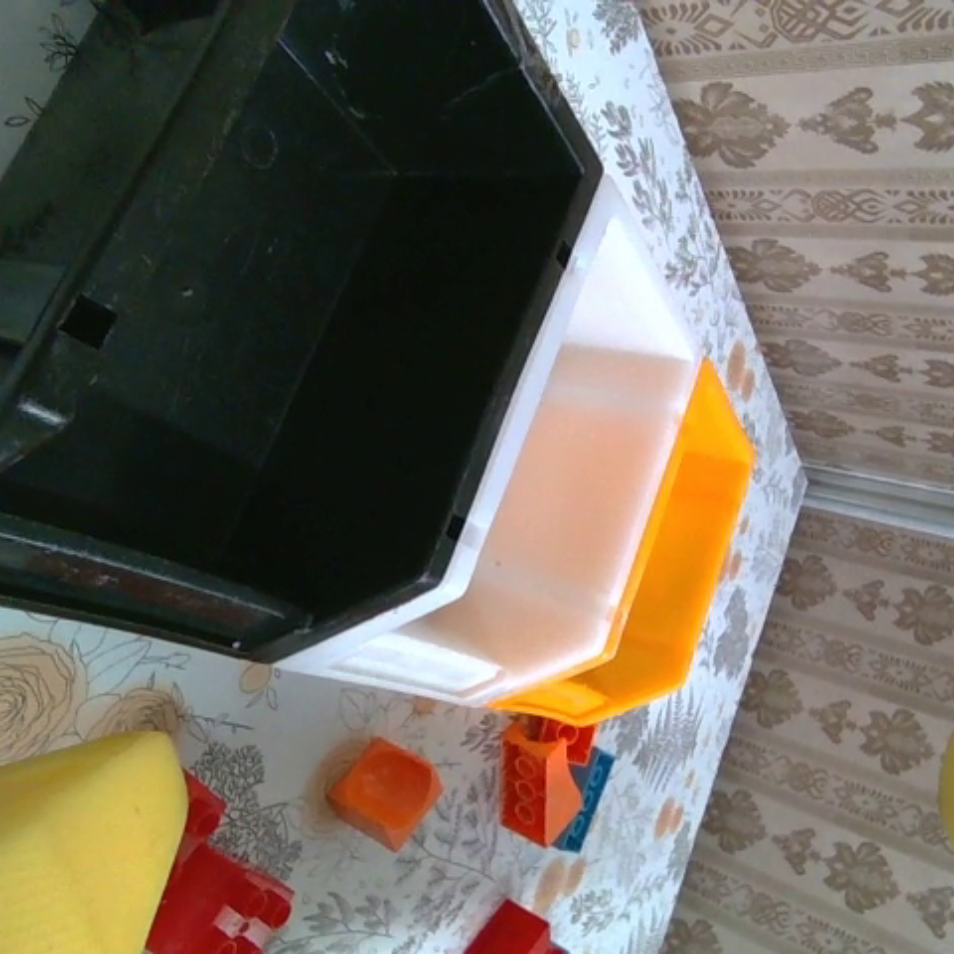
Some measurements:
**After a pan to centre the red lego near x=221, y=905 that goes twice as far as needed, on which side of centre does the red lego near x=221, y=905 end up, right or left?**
right

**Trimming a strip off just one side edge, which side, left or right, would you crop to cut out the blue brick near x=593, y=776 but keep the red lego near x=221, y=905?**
right

